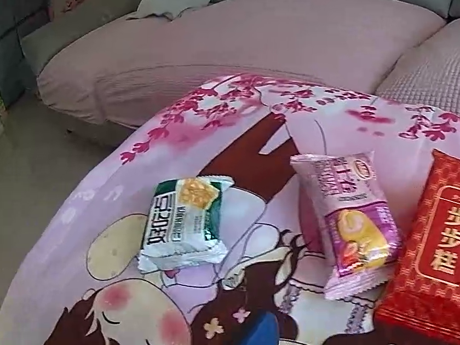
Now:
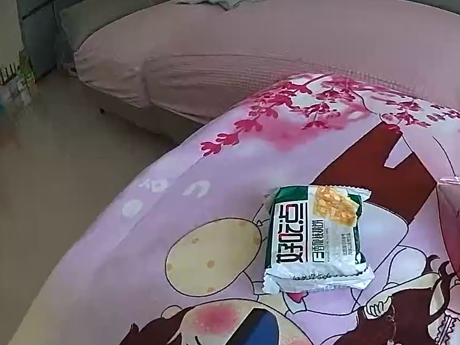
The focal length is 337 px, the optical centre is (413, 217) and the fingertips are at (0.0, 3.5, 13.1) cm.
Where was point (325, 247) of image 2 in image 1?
[181, 229]
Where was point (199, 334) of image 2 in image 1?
[104, 309]
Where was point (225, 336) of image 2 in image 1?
[121, 310]
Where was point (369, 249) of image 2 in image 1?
[228, 229]
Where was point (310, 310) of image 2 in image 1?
[180, 284]
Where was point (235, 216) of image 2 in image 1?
[136, 212]
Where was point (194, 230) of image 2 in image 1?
[107, 228]
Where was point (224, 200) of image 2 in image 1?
[131, 200]
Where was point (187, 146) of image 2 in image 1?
[112, 157]
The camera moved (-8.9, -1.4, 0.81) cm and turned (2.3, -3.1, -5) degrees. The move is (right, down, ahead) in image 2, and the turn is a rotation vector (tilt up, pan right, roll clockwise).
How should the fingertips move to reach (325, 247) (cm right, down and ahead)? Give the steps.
In image 1: (181, 229)
Lens distortion: too large to triangulate
Depth by eye ≈ 17.4 cm
Right of the camera ≈ -4.7 cm
Down from the camera ≈ 1.6 cm
Offset = (right, down, depth) - fingertips = (-4.7, 1.6, 17.4) - (0.0, 3.5, 13.1) = (-4.7, -1.9, 4.3) cm
Between the fingers? no
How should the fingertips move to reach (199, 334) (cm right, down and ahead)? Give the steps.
In image 1: (104, 309)
Lens distortion: too large to triangulate
Depth by eye ≈ 15.2 cm
Right of the camera ≈ -12.0 cm
Down from the camera ≈ 6.5 cm
Offset = (right, down, depth) - fingertips = (-12.0, 6.5, 15.2) - (0.0, 3.5, 13.1) = (-12.0, 3.0, 2.1) cm
Between the fingers? no
